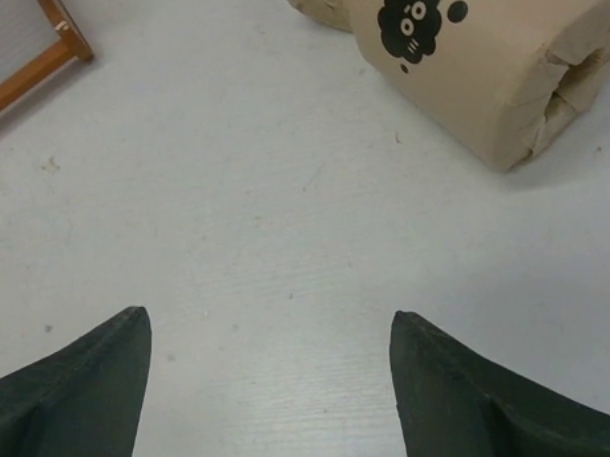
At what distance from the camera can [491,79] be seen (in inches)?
10.41

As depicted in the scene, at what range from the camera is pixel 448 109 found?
30.0 centimetres

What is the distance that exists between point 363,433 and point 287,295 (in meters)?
0.089

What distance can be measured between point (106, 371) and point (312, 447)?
0.711 feet

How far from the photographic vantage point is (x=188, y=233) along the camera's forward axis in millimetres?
373

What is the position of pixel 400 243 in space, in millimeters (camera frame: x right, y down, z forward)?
(55, 9, 335)

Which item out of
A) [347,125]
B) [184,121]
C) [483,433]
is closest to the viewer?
[483,433]

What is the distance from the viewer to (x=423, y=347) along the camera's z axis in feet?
0.381

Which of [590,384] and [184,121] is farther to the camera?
[184,121]

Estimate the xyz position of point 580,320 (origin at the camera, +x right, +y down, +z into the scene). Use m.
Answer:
(0.139, 0.047, 0.295)

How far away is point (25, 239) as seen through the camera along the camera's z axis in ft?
1.327

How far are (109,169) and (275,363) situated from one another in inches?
7.54

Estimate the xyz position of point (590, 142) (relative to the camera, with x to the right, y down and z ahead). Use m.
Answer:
(0.160, -0.048, 0.330)

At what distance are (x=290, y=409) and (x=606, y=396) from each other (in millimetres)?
158

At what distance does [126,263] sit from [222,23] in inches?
7.70

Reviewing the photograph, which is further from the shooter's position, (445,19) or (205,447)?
(205,447)

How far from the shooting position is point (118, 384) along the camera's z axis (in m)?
0.118

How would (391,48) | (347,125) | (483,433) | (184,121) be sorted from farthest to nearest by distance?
(184,121), (347,125), (391,48), (483,433)

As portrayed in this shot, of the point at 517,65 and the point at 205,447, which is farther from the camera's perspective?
the point at 205,447

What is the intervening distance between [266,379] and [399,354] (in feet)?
0.648

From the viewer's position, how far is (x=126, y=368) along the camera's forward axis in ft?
0.409

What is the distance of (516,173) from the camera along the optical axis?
1.096ft

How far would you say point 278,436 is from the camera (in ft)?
1.012
